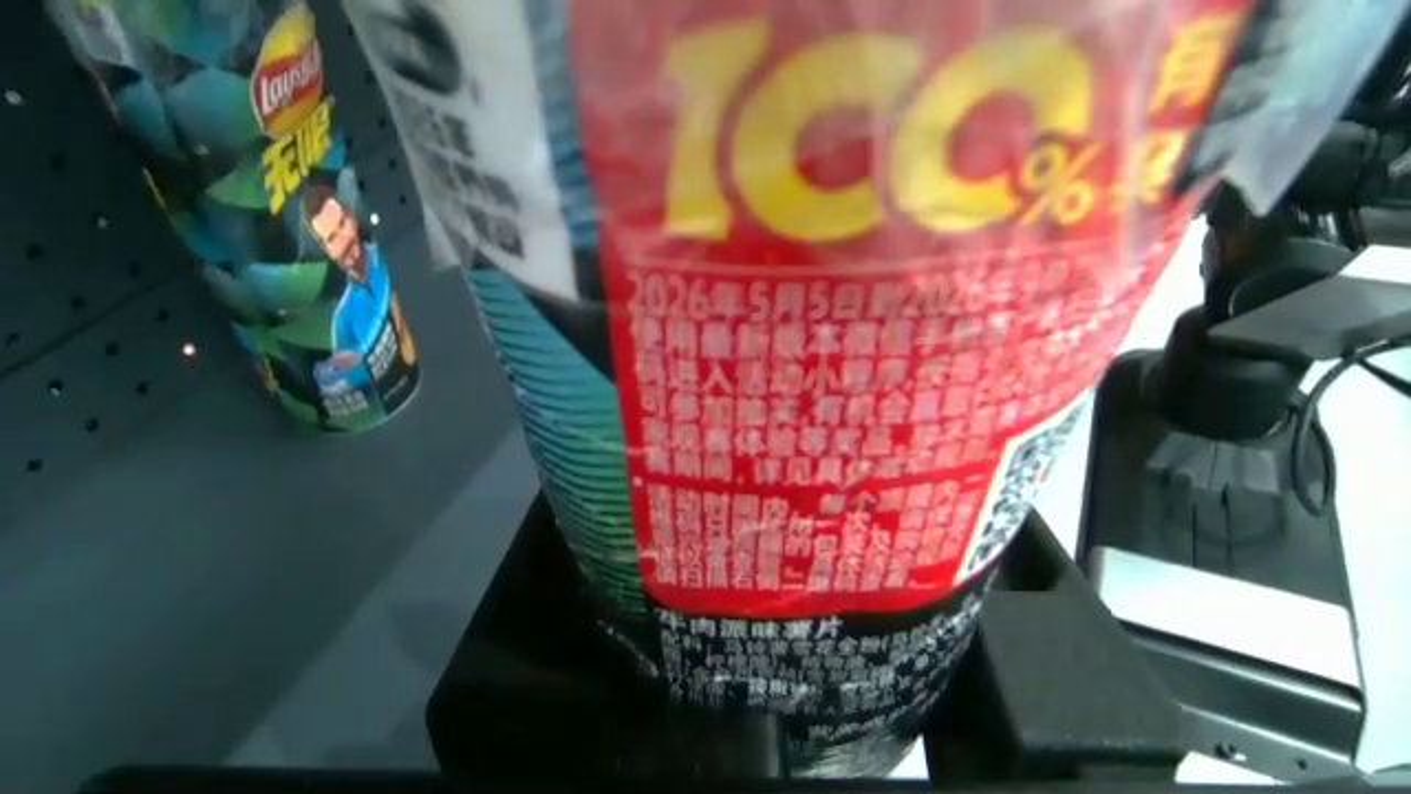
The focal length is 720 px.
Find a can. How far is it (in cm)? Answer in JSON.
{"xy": [208, 67], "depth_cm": 20.5}
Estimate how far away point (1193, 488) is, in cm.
46.8
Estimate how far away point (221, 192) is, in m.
0.23
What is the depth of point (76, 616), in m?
0.27
